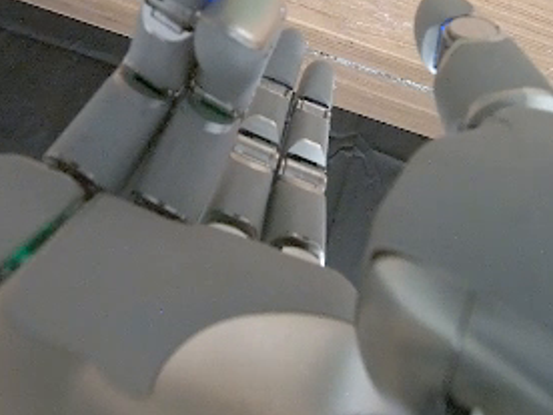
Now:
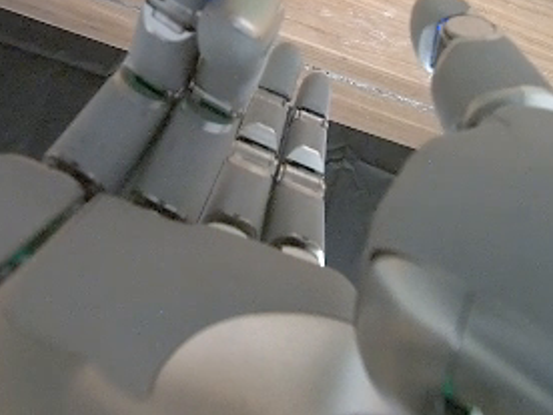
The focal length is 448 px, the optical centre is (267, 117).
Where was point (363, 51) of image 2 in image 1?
[369, 34]
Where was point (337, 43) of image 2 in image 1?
[343, 26]
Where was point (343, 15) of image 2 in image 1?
out of view
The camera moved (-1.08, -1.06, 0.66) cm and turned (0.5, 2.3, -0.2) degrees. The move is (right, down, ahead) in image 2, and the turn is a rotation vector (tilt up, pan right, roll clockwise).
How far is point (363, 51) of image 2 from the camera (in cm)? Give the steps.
Match in image 1: (369, 34)
Lens distortion: small, but non-square pixels can throw off triangulation
Depth ≈ 42.0 cm
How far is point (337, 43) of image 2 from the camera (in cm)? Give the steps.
Match in image 1: (343, 26)
Lens distortion: small, but non-square pixels can throw off triangulation
Depth ≈ 42.0 cm
